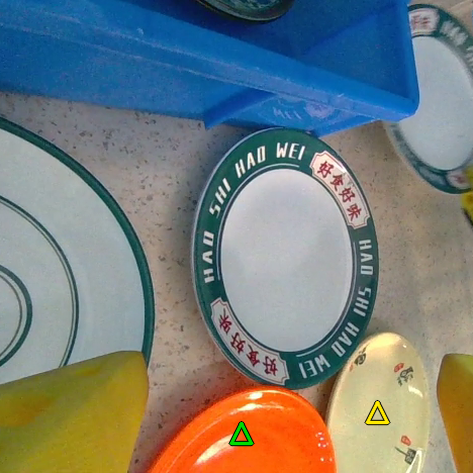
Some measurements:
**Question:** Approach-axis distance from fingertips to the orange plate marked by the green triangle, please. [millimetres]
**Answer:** 89

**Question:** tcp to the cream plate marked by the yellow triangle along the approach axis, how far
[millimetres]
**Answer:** 170

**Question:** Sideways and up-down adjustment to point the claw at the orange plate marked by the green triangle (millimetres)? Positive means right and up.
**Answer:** (-30, -147)

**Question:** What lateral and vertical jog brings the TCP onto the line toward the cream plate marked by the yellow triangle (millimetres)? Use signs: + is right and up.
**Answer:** (77, -230)

